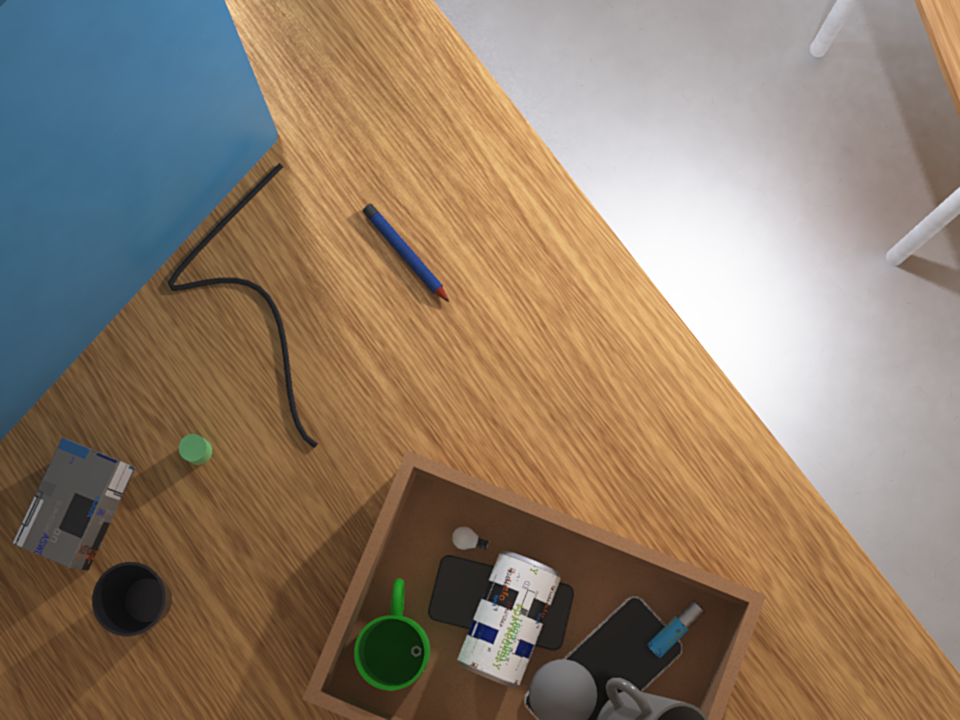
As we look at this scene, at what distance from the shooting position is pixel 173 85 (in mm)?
1185

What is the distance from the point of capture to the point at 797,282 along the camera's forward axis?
2.206 meters

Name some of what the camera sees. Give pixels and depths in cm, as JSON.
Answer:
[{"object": "can", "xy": [509, 619], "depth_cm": 131.5}]

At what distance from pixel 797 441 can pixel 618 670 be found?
0.894m

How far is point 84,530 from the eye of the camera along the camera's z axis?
1329mm

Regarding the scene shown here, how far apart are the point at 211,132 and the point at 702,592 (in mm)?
678

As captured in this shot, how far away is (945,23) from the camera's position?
1.801m

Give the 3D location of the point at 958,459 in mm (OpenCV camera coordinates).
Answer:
(764, 159, 2152)

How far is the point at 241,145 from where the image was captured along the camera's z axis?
140.6 centimetres

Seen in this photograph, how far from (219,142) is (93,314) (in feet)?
0.729

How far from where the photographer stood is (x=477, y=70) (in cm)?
149.7

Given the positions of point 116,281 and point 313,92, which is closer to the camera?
point 116,281

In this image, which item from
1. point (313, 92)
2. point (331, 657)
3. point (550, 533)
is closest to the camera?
point (331, 657)

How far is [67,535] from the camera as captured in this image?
1328 millimetres

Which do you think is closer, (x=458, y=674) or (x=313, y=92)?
(x=458, y=674)

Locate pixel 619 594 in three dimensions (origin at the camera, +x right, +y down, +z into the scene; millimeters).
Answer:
(143, 241, 1385)

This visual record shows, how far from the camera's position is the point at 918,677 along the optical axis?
1.373 metres

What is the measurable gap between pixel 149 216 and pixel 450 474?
1.289 feet
